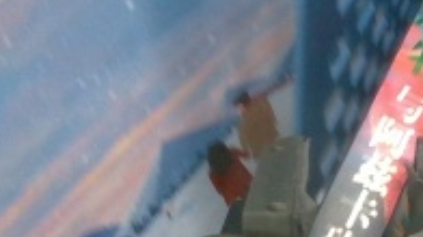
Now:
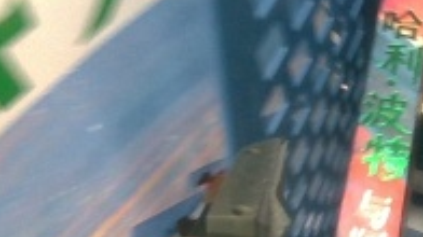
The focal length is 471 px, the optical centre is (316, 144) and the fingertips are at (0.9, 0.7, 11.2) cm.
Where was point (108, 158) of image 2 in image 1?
[142, 47]
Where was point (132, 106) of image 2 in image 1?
out of view
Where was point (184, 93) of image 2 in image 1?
out of view
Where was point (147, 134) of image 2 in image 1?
[186, 27]
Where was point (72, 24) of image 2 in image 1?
out of view
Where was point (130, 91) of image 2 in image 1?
out of view
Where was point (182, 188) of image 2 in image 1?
[218, 106]
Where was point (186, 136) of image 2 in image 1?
[227, 41]
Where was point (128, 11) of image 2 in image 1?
out of view
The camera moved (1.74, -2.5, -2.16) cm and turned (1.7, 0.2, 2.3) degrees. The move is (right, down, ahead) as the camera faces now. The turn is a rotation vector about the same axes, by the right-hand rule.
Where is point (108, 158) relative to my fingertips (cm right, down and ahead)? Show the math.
In image 1: (142, 47)
Lens distortion: small
Without the rotation = (142, 47) rotated by (-1.7, -0.2, -2.3) degrees = (138, 68)
Parallax in y = 68 - 158 = -90 px
Pixels from centre = 68 - 144 = -76 px
Depth = (focal length * move down - pixels from centre * move ahead) / parallax = (471 * (-2.5) - (-76) * (-2.16)) / (-90) = (-1177.5 - 164.16) / (-90) = -1341.66 / (-90) = 14.9 cm
Right of the camera = (x - centre x) * depth / focal length = (108 - 316) * 14.9 / 471 = -6.6 cm
Down from the camera = (y - centre y) * depth / focal length = (158 - 144) * 14.9 / 471 = 0.4 cm
Offset = (right, down, depth) - fingertips = (-6.6, 0.4, 14.9) - (0.9, 0.7, 11.2) = (-7.5, -0.3, 3.7) cm
Would closing now pinch that exact spot? no
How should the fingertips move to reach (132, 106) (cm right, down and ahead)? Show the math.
In image 1: out of view, so can't triangulate
Depth ~ 14.8 cm
Right of the camera = (x - centre x) * depth / focal length = (132 - 316) * 14.8 / 471 = -5.8 cm
Down from the camera = (y - centre y) * depth / focal length = (106 - 144) * 14.8 / 471 = -1.2 cm
Offset = (right, down, depth) - fingertips = (-5.8, -1.2, 14.8) - (0.9, 0.7, 11.2) = (-6.7, -1.9, 3.6) cm
Would closing now pinch that exact spot? no
